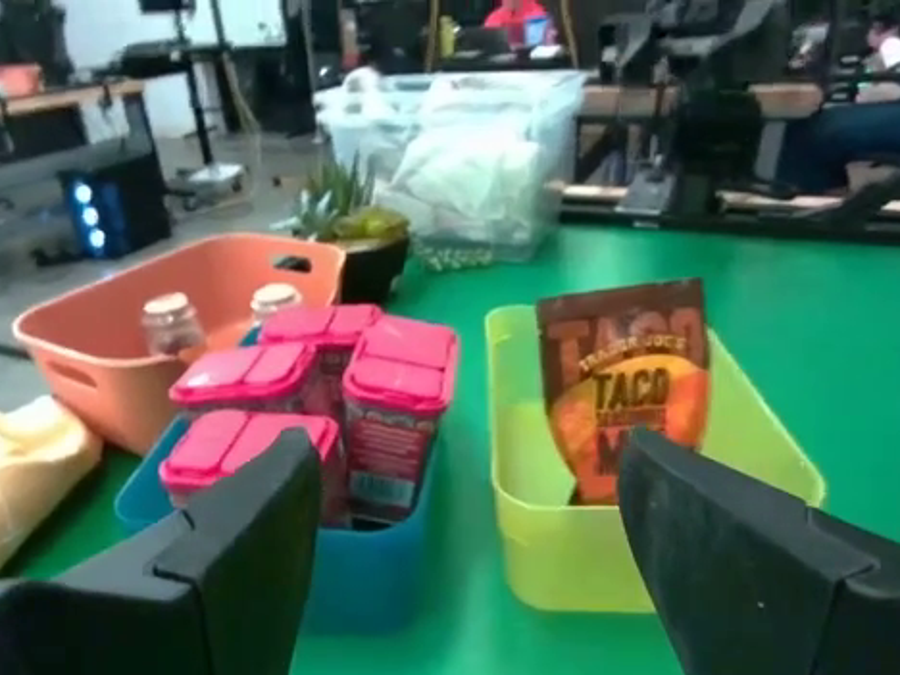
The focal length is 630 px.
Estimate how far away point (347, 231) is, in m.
0.551
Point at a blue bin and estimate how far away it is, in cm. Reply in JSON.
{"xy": [368, 560], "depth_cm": 24.9}
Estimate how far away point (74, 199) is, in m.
3.594
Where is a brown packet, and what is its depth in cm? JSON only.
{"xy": [624, 335], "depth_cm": 28.2}
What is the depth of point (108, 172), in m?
3.544
